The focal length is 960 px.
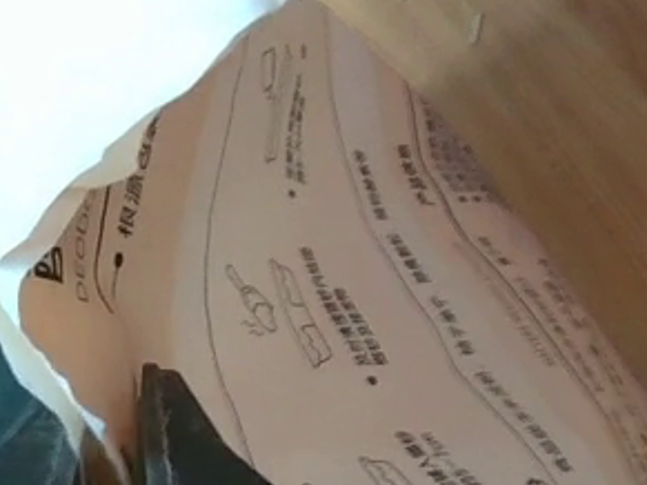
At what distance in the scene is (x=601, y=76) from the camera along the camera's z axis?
27.9 cm

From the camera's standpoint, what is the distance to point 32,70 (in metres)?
0.109

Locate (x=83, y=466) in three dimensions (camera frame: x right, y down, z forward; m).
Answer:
(-0.027, 0.025, 0.105)

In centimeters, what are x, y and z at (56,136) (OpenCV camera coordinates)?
(-3.1, -1.2, 10.7)

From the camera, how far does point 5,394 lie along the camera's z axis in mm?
449

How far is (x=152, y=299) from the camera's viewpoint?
0.482 ft

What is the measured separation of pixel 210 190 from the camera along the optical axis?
169mm

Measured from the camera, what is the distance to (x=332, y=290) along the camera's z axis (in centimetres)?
17.9

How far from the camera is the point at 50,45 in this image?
0.108 m

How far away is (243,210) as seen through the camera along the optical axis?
17.4 cm

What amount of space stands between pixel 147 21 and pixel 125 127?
0.012 m

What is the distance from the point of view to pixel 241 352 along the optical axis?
6.21 inches

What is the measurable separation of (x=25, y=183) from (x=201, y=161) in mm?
64

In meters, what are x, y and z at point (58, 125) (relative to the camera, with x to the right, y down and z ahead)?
(-0.030, -0.014, 0.107)
